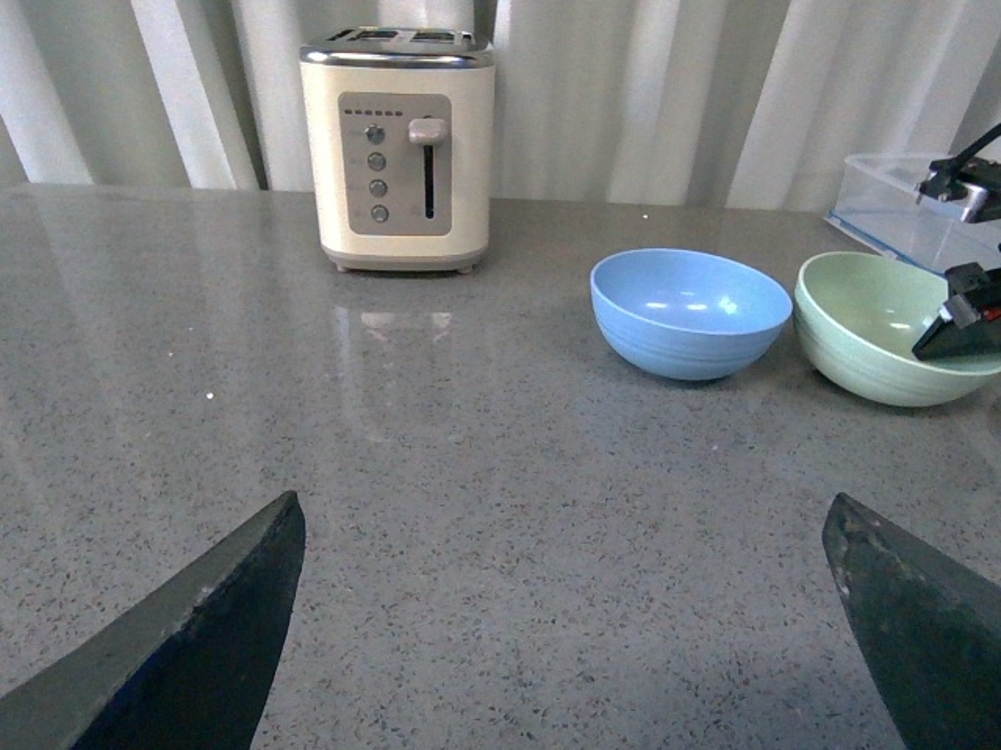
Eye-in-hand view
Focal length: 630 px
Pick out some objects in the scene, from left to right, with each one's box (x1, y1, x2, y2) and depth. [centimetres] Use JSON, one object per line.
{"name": "cream toaster", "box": [300, 27, 496, 272], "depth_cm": 47.5}
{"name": "blue bowl", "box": [590, 248, 793, 380], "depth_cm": 48.6}
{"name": "clear plastic container", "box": [829, 153, 1001, 275], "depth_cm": 67.8}

